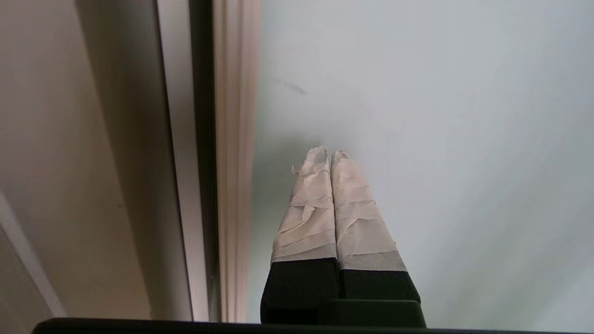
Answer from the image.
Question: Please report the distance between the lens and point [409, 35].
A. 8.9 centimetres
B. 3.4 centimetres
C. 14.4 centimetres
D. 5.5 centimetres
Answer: C. 14.4 centimetres

